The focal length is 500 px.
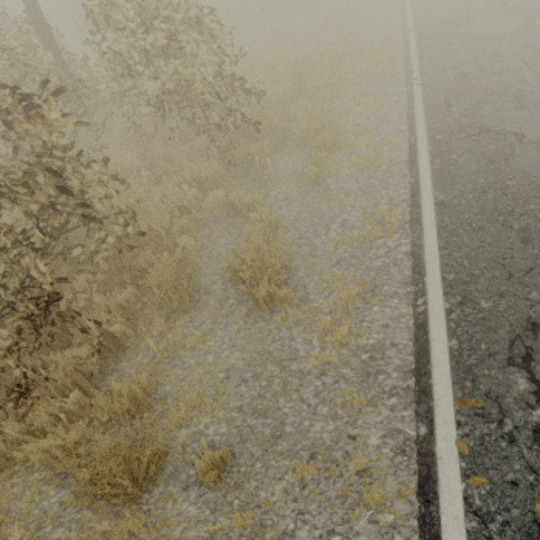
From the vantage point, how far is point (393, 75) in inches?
517

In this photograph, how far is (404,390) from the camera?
436cm

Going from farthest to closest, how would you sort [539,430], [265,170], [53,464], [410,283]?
1. [265,170]
2. [410,283]
3. [53,464]
4. [539,430]

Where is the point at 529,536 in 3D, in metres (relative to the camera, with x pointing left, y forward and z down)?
(-1.73, 2.85, 1.78)

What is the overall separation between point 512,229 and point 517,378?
8.46 ft

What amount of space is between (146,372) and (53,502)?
1367 mm

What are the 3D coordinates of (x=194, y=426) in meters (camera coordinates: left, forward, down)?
(0.69, 4.65, 1.48)

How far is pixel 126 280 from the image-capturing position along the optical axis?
709 cm

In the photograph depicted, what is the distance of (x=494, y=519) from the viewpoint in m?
3.02

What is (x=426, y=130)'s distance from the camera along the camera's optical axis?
9.34 m

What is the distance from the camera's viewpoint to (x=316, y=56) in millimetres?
14653

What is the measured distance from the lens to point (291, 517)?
11.8 feet

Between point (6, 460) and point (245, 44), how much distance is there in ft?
53.1

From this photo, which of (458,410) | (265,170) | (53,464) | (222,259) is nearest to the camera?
(458,410)

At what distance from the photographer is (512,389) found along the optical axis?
12.8ft

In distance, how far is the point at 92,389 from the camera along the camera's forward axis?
531cm

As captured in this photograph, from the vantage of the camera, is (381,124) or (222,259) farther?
(381,124)

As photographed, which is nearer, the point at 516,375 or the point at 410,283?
the point at 516,375

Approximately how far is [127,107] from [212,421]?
7.22 meters

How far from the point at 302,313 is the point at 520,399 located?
2.67 m

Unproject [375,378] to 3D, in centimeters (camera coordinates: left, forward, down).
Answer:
(-102, 461, 106)

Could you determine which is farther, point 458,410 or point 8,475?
point 8,475

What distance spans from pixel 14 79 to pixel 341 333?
28.6 feet
